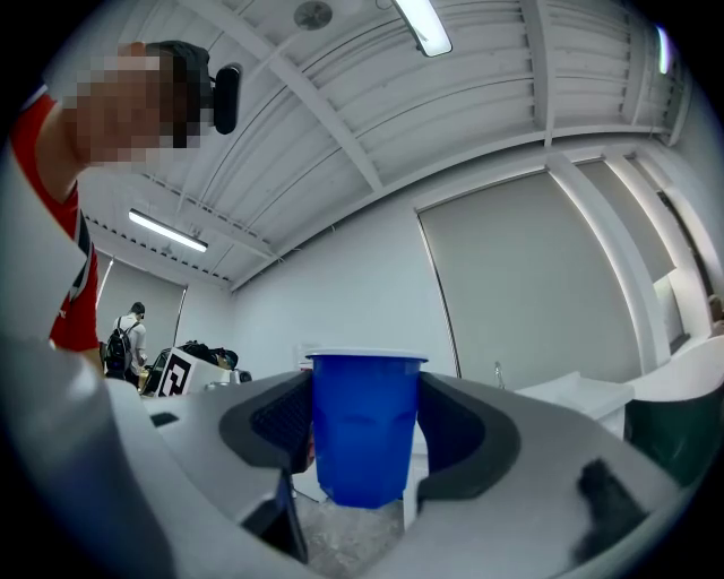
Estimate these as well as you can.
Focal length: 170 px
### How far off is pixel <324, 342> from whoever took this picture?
156.4cm

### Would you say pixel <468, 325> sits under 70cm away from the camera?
no

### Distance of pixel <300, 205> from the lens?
180.6cm

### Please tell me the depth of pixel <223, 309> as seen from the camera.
286.6cm

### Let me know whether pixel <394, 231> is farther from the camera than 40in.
yes

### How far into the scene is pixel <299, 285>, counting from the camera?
203.7cm

